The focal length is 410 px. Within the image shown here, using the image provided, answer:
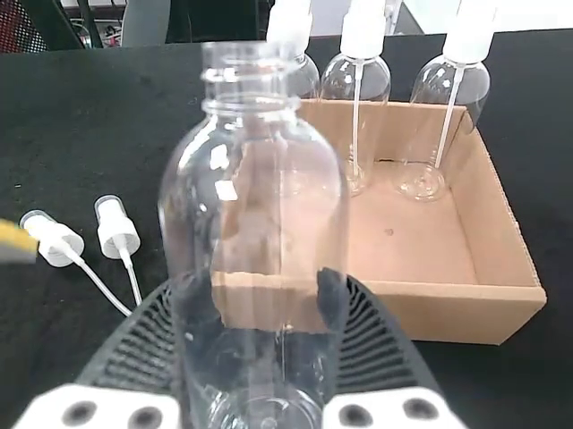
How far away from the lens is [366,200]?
26.7 centimetres

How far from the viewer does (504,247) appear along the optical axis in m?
0.205

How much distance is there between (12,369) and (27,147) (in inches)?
6.40

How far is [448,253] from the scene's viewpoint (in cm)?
24.0

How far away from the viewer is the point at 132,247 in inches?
9.71

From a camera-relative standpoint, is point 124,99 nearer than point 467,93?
No

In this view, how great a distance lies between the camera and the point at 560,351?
20.7 cm

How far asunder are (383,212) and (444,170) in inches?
1.92

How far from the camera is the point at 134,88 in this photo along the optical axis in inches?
13.27

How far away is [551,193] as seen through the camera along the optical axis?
10.59 inches

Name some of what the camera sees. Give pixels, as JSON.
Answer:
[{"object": "upright clear plastic bottle", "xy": [255, 179]}]

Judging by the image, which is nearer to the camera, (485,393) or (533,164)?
(485,393)

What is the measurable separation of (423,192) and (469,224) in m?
0.037

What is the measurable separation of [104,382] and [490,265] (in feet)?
0.652

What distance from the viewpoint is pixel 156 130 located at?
1.009ft

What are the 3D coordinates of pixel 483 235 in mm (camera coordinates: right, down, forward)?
(111, 14, 226)

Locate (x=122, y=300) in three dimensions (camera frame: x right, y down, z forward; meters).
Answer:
(-0.090, 0.051, 0.230)
